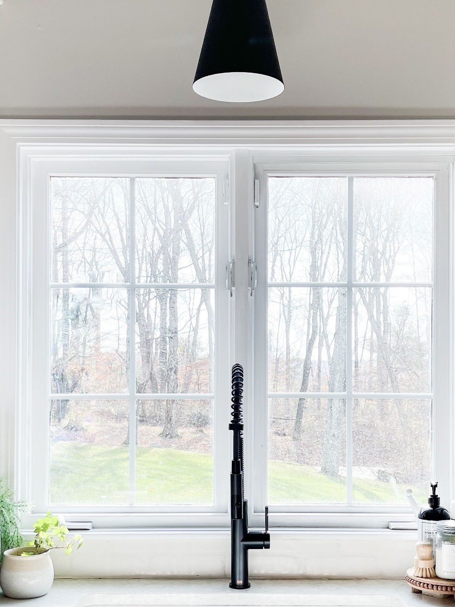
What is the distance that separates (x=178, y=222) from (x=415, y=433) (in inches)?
34.8

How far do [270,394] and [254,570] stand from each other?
47cm

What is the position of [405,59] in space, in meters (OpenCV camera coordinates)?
(0.47, -0.64, 1.99)

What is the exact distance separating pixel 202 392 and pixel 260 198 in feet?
1.83

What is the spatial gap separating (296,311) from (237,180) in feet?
1.29

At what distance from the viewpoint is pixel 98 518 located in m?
1.96

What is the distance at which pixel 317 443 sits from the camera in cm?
202

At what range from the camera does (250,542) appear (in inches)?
69.9

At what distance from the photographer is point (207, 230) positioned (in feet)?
6.80

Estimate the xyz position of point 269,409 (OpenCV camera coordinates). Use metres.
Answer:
(0.12, 0.30, 2.03)

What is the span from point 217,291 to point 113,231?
34 cm

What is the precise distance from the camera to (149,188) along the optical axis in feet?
6.81

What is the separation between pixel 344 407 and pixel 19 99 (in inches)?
47.4

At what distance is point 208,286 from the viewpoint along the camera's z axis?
2.05 metres

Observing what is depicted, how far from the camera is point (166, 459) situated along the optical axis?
203cm

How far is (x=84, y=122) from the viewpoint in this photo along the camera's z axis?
1972 millimetres

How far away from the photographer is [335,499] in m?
2.00

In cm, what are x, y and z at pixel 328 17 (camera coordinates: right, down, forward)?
(27, -75, 199)
